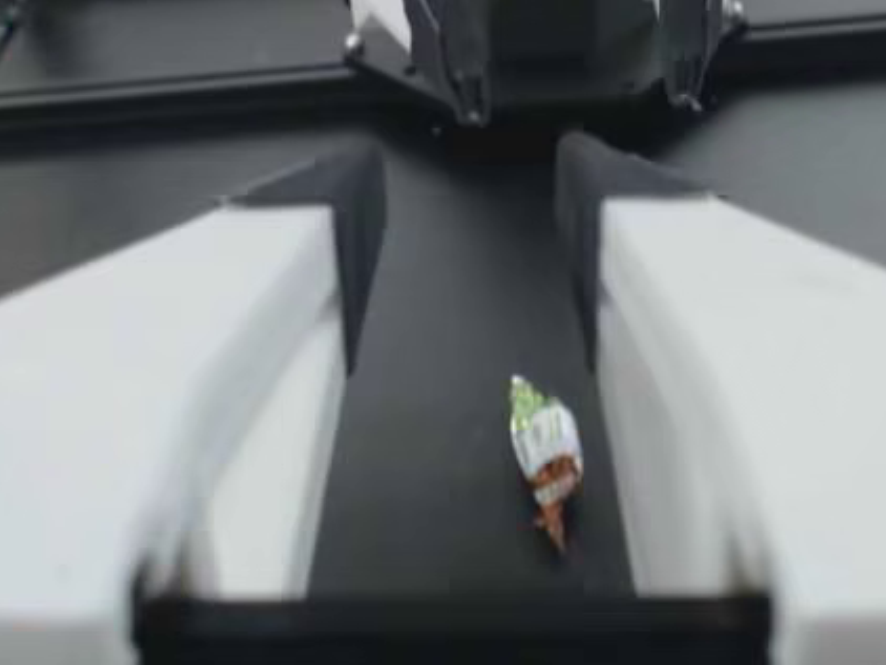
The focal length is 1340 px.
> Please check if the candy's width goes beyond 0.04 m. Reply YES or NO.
NO.
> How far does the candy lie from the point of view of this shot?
0.447 m.
